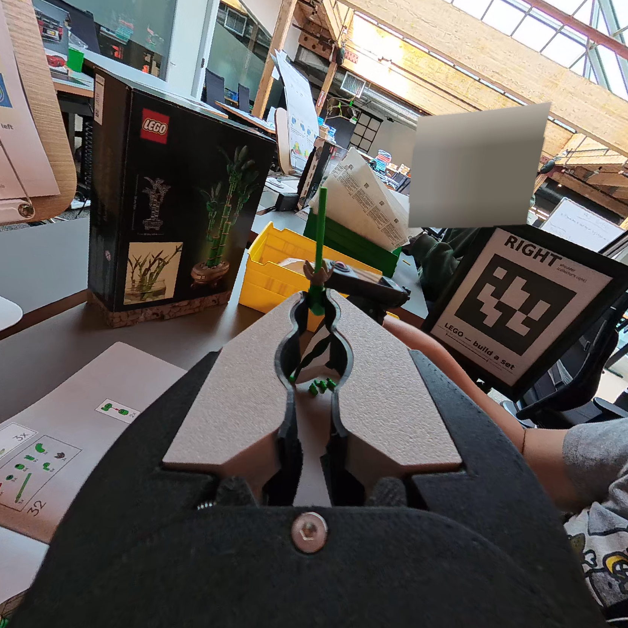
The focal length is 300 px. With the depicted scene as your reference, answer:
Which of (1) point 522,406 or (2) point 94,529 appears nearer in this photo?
(2) point 94,529

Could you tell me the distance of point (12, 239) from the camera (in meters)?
0.444

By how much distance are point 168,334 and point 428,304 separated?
0.834 metres

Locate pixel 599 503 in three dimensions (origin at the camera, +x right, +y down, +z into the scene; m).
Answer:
(0.328, 0.217, 0.337)

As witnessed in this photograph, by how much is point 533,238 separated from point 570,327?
174 mm

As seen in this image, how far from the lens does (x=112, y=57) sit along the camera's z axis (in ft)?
14.389

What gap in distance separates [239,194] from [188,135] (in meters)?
0.102

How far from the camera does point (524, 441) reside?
1.402 ft

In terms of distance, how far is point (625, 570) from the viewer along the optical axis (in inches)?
10.49

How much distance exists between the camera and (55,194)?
304 millimetres

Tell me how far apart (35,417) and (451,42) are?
680.1cm

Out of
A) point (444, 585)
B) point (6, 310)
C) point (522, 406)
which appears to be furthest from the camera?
point (522, 406)

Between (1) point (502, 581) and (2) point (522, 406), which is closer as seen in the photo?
(1) point (502, 581)

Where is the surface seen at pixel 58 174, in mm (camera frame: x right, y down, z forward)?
(-254, -139, 311)

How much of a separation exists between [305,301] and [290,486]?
0.260 metres

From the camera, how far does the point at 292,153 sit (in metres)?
1.261

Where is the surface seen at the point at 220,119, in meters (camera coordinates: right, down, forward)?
(-0.101, -0.212, 0.340)

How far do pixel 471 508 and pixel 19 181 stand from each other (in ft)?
1.232

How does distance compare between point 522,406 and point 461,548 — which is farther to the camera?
point 522,406

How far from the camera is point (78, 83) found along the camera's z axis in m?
1.593

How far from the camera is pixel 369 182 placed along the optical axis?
2.441 ft

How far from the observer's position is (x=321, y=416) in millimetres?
408

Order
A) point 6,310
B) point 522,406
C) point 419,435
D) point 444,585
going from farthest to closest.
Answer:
point 522,406, point 6,310, point 419,435, point 444,585
